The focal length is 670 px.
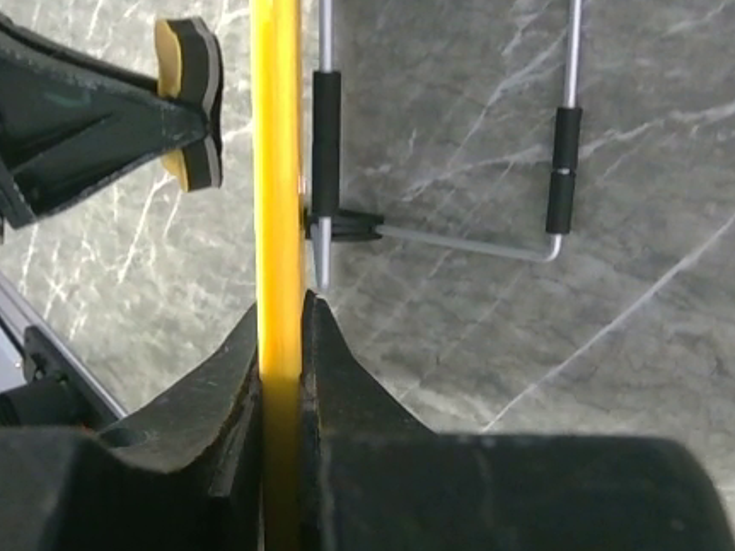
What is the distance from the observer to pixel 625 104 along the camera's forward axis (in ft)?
0.892

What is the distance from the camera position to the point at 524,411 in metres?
0.332

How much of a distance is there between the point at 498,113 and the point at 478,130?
0.013m

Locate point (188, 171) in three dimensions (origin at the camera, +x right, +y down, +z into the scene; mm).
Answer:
(-79, -46, 287)

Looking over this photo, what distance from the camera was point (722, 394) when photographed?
0.274 meters

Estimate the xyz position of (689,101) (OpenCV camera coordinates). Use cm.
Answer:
(12.1, -6.6, 25.7)

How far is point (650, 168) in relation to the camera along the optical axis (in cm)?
27.1

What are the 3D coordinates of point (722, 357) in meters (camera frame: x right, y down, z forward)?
(0.136, 0.031, 0.270)

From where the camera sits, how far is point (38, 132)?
0.796 ft

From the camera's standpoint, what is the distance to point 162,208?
497 millimetres

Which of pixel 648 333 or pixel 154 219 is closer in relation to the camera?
pixel 648 333

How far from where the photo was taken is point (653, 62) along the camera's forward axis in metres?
0.261

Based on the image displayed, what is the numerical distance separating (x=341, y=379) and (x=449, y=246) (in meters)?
0.244

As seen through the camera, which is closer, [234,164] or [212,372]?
[212,372]

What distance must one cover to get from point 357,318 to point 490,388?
0.288 feet

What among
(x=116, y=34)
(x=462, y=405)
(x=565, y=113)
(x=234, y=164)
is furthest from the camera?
(x=116, y=34)

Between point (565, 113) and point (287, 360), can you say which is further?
point (565, 113)

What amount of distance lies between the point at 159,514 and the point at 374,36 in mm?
326

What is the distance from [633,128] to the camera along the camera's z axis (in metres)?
0.272

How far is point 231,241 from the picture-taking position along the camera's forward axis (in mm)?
451

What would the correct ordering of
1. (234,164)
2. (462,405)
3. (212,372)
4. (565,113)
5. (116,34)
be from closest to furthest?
(212,372) → (565,113) → (462,405) → (234,164) → (116,34)

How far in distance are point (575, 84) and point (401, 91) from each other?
9.1cm

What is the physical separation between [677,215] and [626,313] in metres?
0.046
